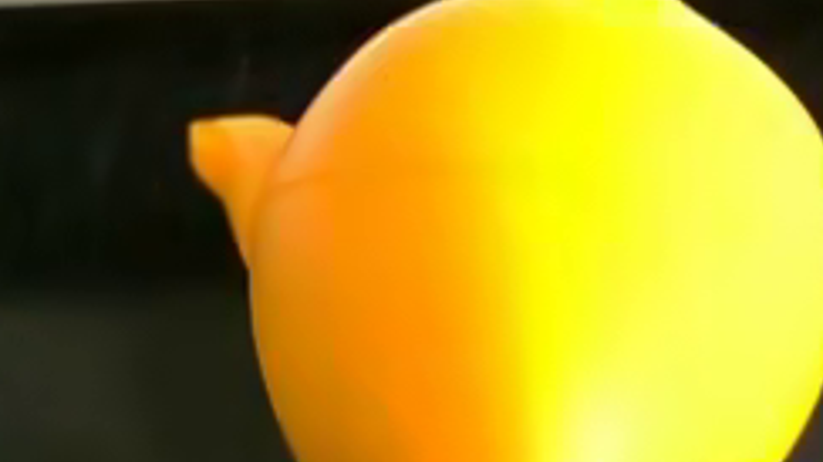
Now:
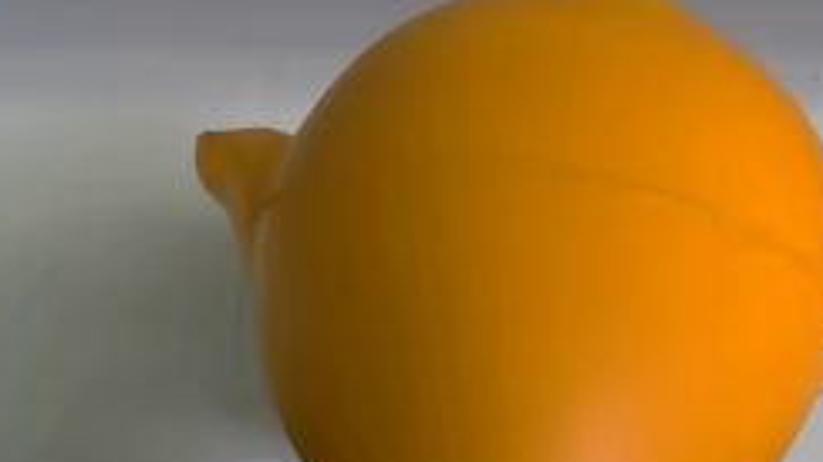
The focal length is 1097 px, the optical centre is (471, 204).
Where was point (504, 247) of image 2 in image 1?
moved
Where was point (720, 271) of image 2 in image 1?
moved
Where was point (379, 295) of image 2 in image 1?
moved
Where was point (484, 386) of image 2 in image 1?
moved
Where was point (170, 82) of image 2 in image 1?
out of view
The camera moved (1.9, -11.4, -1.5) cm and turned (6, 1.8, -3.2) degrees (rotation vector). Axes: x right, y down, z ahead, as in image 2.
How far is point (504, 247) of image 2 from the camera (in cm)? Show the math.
In image 1: it moved, so can't triangulate
Estimated depth ~ 7.9 cm
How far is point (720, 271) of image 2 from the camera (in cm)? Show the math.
In image 1: it moved, so can't triangulate
Estimated depth ~ 8.3 cm
